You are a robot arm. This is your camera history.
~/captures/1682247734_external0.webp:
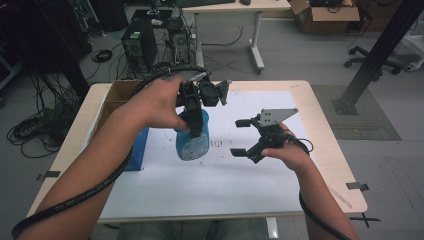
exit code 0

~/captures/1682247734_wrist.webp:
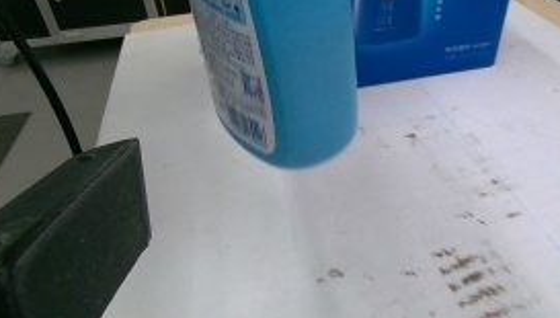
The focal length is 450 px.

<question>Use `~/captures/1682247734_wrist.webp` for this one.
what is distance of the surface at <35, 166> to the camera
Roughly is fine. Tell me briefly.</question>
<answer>Estimated at 1.4 meters.</answer>
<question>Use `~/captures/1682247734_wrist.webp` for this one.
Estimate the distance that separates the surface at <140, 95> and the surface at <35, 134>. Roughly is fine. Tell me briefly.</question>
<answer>About 1.3 meters, straight-line.</answer>
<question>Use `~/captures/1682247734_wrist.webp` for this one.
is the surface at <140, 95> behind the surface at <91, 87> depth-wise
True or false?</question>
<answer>false</answer>
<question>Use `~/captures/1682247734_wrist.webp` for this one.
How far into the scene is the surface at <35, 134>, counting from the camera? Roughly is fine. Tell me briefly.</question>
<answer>Roughly 1.6 meters from the viewpoint.</answer>
